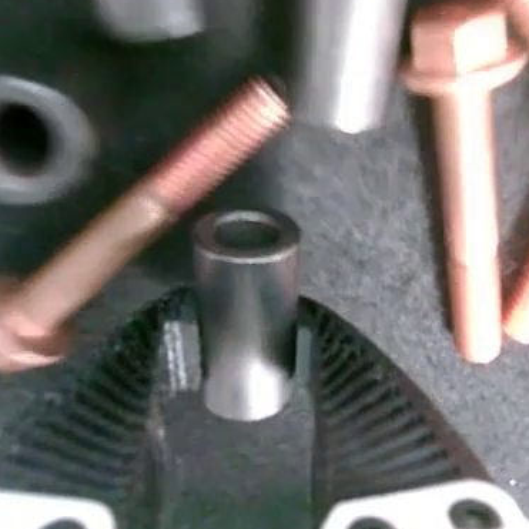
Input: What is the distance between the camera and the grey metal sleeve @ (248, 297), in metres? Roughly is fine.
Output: Depth: 0.11 m.
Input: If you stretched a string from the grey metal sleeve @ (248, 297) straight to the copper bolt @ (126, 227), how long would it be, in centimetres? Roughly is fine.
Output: About 3 cm, straight-line.
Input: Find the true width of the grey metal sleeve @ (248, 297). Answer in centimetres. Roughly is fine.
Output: About 2 cm across.
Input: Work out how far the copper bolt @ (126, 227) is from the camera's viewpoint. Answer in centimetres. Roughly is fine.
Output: It's about 13 cm away.
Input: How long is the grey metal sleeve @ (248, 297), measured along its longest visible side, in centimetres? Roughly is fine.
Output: Estimated 4 cm.
